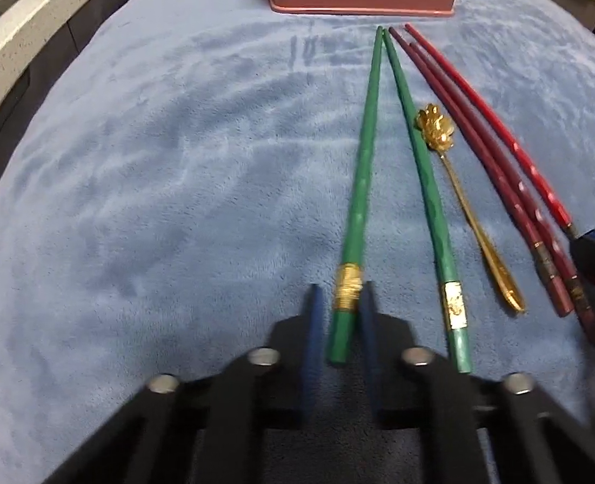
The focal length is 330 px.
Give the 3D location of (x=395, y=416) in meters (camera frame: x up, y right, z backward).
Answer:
(-0.042, 0.022, -0.069)

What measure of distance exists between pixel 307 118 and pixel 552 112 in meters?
0.192

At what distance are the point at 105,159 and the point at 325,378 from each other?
0.506ft

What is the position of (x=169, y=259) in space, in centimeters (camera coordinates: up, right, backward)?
(-0.8, -5.5, -13.6)

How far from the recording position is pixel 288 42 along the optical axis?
0.207 m

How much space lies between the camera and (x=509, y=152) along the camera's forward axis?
167 mm

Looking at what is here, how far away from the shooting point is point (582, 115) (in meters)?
0.185

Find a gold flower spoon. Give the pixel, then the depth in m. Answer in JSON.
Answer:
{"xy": [497, 268], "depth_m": 0.131}

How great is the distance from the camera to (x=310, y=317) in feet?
0.344

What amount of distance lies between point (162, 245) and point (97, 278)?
0.117ft

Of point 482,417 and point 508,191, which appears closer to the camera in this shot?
point 482,417

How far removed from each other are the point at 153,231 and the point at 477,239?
0.150 m

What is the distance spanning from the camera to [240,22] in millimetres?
225

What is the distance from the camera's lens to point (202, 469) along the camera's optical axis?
0.166ft

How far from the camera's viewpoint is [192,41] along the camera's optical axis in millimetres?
210

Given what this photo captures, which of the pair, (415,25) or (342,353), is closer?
(342,353)

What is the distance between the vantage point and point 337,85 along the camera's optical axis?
185 millimetres

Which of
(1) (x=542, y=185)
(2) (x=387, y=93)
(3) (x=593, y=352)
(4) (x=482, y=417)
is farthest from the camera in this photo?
(2) (x=387, y=93)
